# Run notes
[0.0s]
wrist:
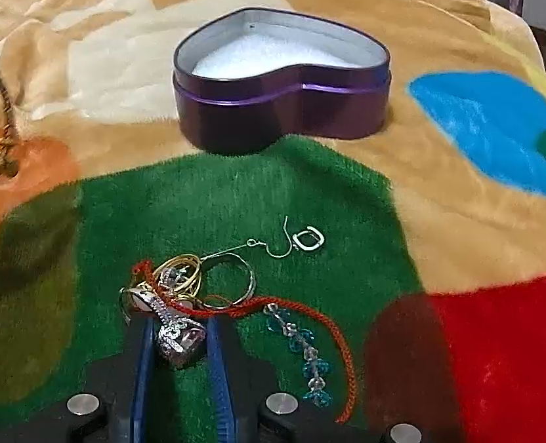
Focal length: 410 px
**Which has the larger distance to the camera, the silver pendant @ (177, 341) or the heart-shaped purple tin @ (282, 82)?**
The heart-shaped purple tin.

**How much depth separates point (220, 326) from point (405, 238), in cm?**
Around 3.1 cm.

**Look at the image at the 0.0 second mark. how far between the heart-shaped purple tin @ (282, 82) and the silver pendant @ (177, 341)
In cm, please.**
Around 10.6 cm.

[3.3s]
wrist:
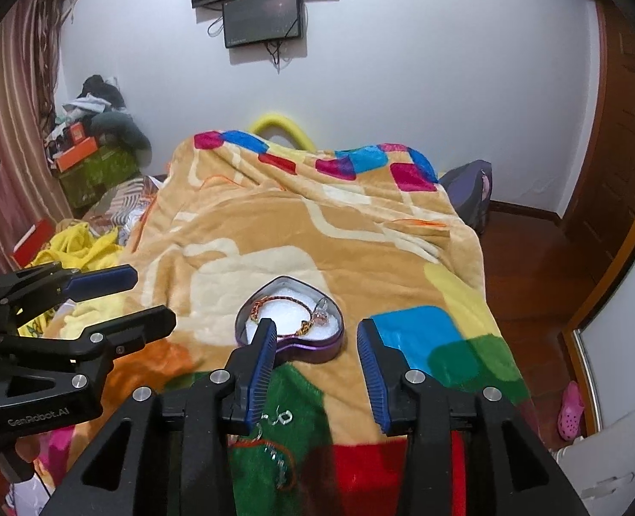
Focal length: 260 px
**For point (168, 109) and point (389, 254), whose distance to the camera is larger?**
Point (168, 109).

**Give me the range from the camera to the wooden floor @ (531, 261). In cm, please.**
Around 115.0 cm.

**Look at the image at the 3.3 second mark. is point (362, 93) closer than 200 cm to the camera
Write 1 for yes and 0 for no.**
1

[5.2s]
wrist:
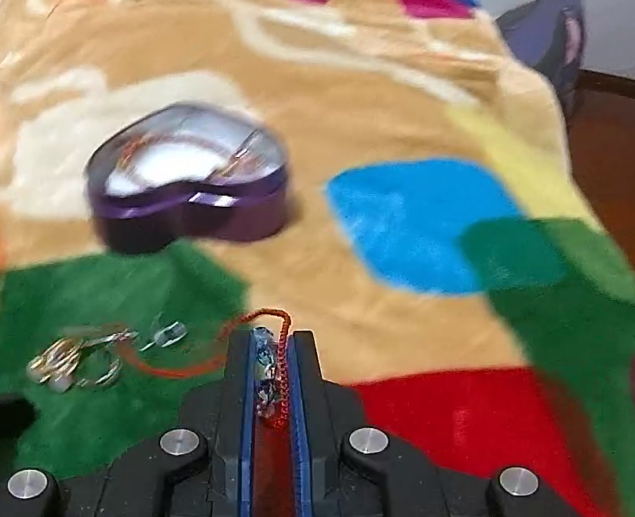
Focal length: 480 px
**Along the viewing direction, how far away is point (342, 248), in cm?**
Around 22.8 cm.

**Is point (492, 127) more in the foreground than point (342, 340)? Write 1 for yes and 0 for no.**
0

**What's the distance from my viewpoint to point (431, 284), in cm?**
Around 21.1 cm.

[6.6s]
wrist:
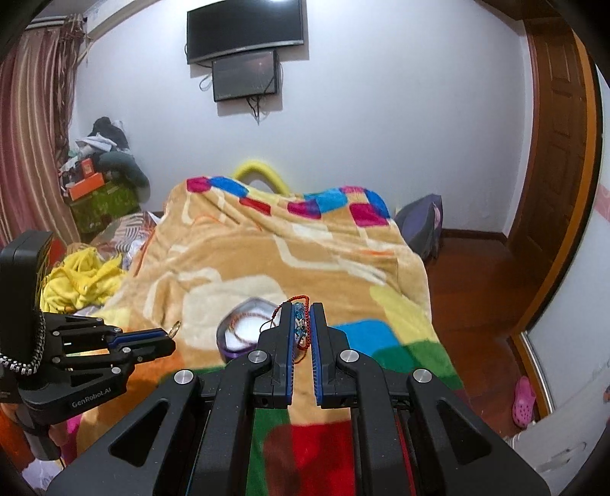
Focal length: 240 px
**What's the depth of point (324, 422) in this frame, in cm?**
Around 18.5 cm.

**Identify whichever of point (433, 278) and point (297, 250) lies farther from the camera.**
Point (433, 278).

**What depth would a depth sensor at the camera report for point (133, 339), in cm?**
Around 15.3 cm.

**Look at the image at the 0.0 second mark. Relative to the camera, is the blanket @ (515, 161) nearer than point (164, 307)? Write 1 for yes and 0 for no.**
0

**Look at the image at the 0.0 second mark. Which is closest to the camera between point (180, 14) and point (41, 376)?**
Point (41, 376).

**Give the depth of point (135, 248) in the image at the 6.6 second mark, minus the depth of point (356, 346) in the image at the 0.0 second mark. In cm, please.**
56.0 cm.

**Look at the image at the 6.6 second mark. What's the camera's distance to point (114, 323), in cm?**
Around 26.1 cm.

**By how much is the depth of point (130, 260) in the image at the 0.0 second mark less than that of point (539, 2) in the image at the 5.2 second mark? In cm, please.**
104.6 cm.

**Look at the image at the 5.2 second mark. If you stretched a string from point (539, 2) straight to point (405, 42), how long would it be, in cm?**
Around 96.6 cm.

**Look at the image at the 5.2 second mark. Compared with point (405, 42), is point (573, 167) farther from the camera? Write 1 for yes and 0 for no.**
1

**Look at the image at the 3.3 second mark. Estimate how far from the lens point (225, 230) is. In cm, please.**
Around 37.3 cm.

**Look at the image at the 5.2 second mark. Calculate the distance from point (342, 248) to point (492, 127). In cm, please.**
Around 16.5 cm.

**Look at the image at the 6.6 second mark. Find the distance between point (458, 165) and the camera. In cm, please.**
Around 125.3 cm.

